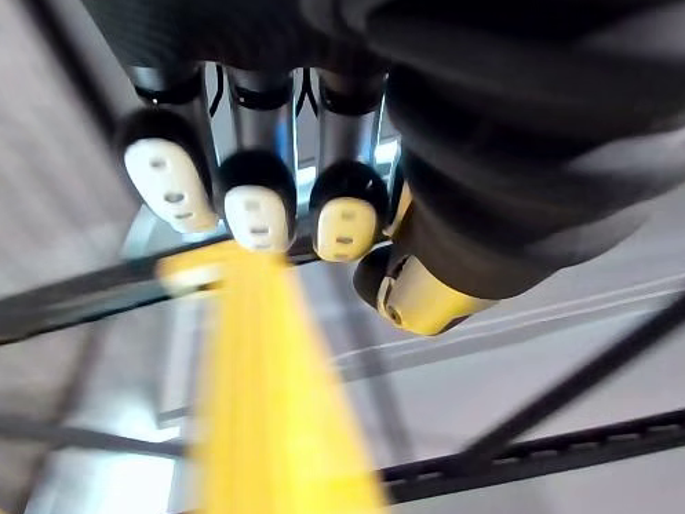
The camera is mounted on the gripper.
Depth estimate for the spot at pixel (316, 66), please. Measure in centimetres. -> 7.8 centimetres.
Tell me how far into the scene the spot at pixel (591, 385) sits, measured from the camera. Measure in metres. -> 0.558 metres.
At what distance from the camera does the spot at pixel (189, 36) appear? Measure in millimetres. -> 73 millimetres.
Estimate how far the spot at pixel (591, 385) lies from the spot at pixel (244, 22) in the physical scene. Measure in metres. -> 0.644 metres.
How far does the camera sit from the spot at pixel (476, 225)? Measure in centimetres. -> 7.7 centimetres.
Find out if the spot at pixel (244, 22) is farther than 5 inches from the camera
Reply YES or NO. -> NO.
